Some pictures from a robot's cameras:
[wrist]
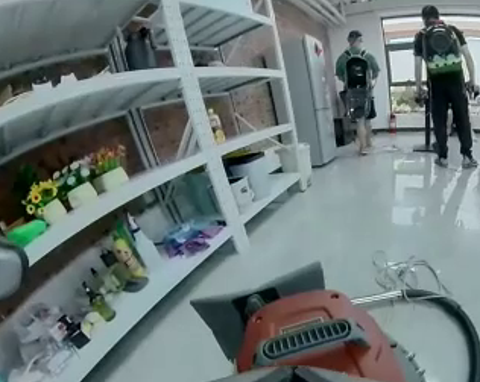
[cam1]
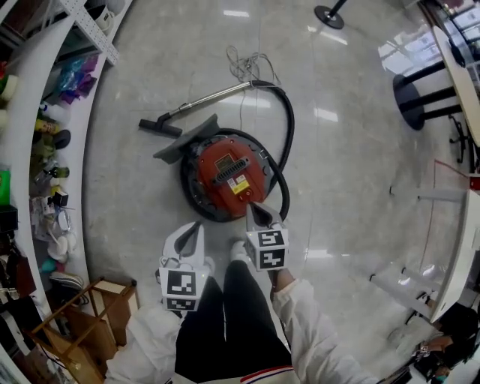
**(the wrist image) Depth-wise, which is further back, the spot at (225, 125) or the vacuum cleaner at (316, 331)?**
spot at (225, 125)

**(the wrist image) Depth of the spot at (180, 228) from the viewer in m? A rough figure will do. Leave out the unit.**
1.2

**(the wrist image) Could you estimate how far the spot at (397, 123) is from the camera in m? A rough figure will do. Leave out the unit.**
4.5

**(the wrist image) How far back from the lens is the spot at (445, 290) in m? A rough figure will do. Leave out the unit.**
0.6

